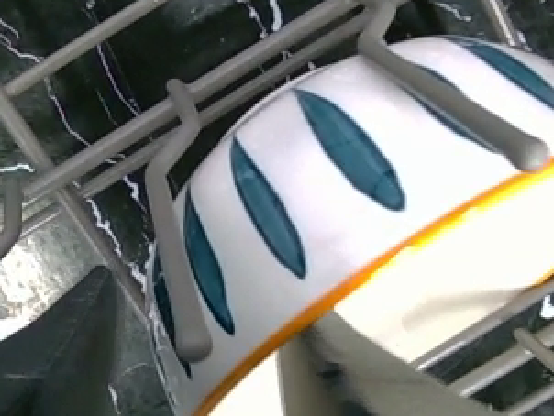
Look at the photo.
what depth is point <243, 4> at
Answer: 19cm.
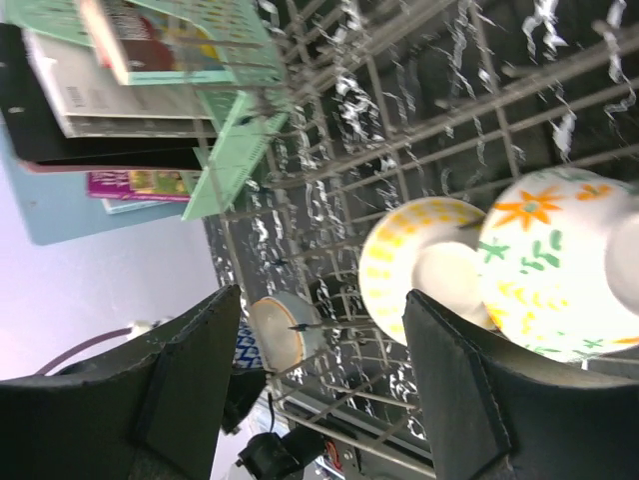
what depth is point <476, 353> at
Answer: 8cm.
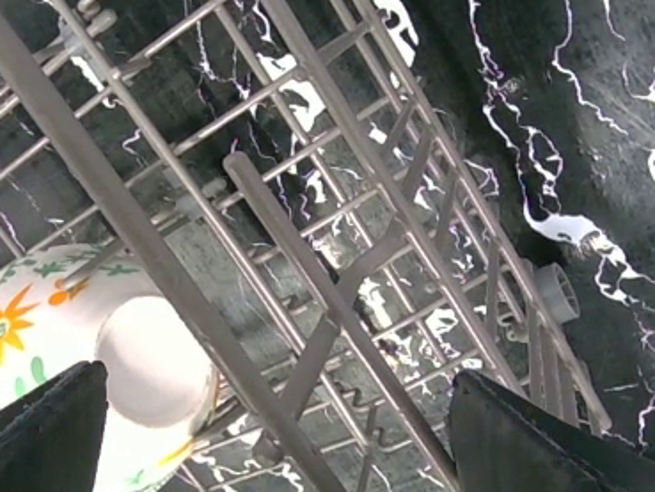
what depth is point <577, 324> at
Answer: 35cm.
